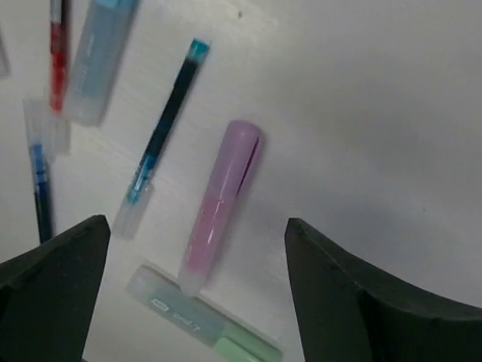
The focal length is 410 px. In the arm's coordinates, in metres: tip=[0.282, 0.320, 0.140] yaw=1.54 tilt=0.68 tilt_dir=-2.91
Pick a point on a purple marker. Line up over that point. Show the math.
Purple marker: at (241, 144)
Where the gripper would land: (239, 168)
Offset right in the picture ≈ 0.001 m
Offset up in the picture ≈ 0.015 m
Picture right, in the arm's axes = (cos(yaw), sin(yaw)) = (cos(1.54), sin(1.54)) = (0.031, 1.000)
Picture up, in the arm's axes = (-sin(yaw), cos(yaw)) = (-1.000, 0.031)
Move = offset right × picture right + offset up × picture up = 0.001 × (0.031, 1.000) + 0.015 × (-1.000, 0.031) = (-0.015, 0.001) m
Target = tip + move = (0.282, 0.320) + (-0.015, 0.001) = (0.267, 0.321) m
Distance to move = √((-0.015)² + 0.001²) = 0.015 m
Lined up before the move (within 0.02 m)? 0.015 < 0.02, so yes
